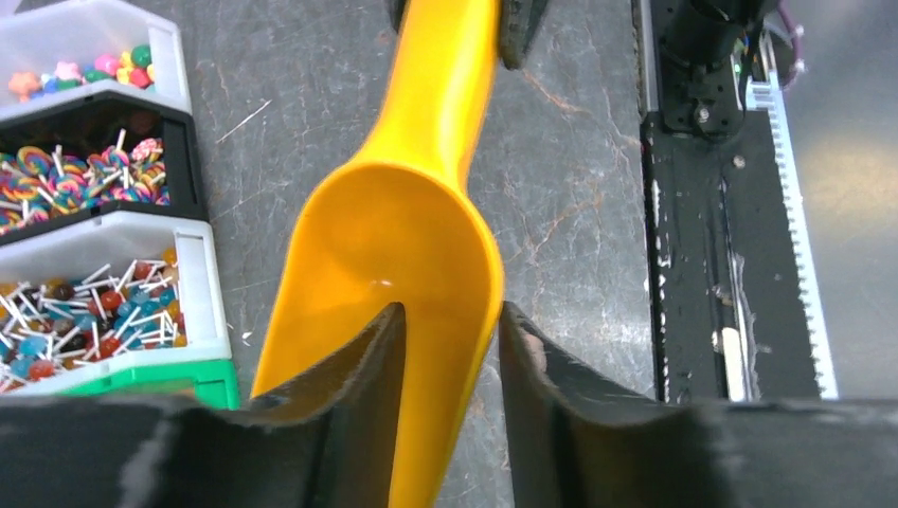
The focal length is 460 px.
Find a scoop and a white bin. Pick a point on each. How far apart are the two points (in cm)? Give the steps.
Scoop: pixel (391, 243), depth ≈ 13.1 cm
White bin: pixel (73, 31), depth ≈ 43.5 cm
Difference across the image ≈ 40.7 cm
Depth difference = 43.5 - 13.1 = 30.4 cm
Total distance = √(difference across the image² + depth difference²) = √(40.7² + 30.4²) = 50.8 cm
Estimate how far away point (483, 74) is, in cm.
10.9
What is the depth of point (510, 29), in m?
0.11
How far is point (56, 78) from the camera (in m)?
0.45
